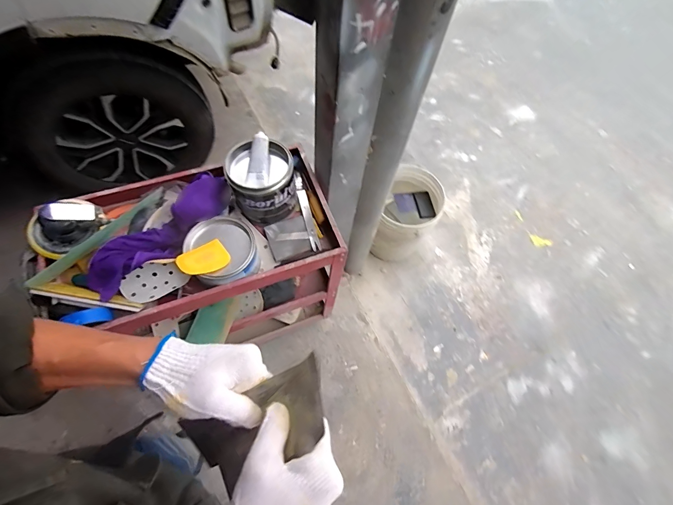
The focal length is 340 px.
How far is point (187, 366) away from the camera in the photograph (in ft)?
1.044

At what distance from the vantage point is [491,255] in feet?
5.475

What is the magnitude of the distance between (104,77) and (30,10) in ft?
0.887

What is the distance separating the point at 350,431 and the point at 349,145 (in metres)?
1.042

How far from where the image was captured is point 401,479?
124.5 cm

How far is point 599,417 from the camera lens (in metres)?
1.400

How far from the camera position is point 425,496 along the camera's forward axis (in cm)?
123.2

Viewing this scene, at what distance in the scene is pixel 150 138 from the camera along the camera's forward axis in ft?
4.661

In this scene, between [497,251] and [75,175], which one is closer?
[75,175]

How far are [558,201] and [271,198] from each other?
1.691 meters

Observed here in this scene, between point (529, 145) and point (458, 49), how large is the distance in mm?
903

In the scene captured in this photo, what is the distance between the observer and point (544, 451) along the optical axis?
4.267ft

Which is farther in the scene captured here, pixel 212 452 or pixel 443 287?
pixel 443 287

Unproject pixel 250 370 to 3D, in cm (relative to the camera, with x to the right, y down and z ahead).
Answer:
(-8.2, 11.2, 32.7)

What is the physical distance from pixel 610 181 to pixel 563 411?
1303mm

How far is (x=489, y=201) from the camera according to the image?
1.809m

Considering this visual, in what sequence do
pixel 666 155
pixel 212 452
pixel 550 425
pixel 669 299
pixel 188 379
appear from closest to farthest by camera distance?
pixel 188 379, pixel 212 452, pixel 550 425, pixel 669 299, pixel 666 155

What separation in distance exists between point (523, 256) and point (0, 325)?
5.947 ft

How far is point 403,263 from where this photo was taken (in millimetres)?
1640

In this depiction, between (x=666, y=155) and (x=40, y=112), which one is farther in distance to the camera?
(x=666, y=155)

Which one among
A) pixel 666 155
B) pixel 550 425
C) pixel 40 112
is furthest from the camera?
pixel 666 155

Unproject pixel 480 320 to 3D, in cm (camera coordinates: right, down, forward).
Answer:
(64.0, 30.4, 153.5)

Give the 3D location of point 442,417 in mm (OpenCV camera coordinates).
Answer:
(413, 643, 1345)
